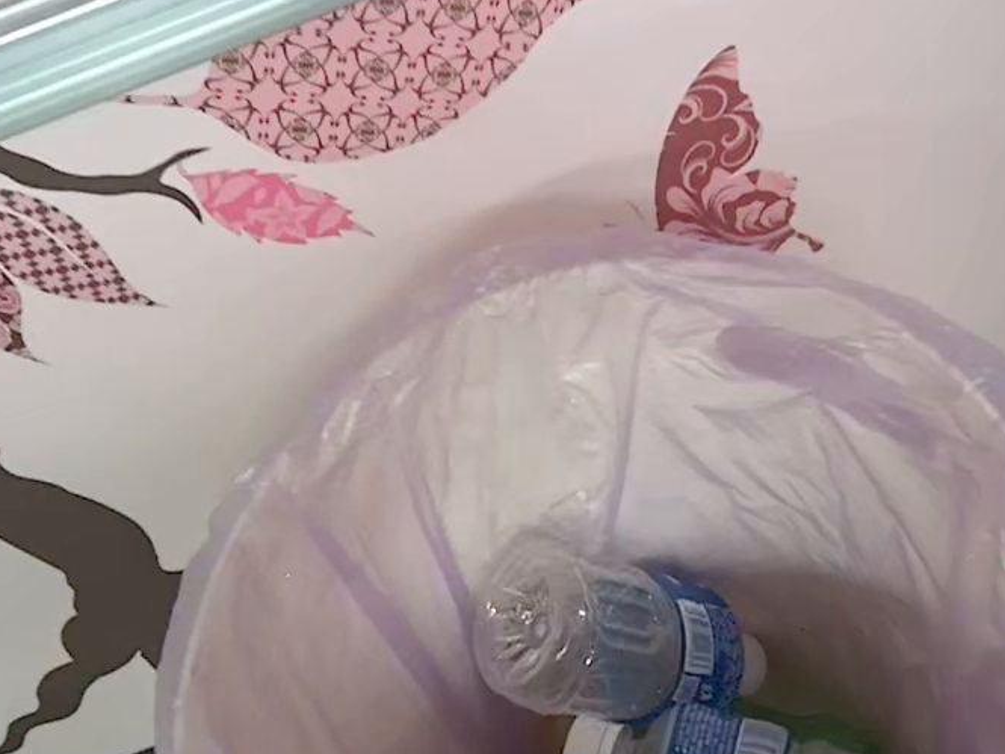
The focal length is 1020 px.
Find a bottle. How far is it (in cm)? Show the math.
Location: (603, 638)
Opposite edges: (479, 603), (750, 690)
Size in pixels = √((750 − 479)² + (690 − 603)²) = 285 px
Real size ≈ 13.0 cm
Distance = focal length × real size / size in pixels = 1020 × 13.0 / 285 = 46.5 cm
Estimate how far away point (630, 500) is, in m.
0.453
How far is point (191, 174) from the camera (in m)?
0.418
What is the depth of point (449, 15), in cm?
40.2
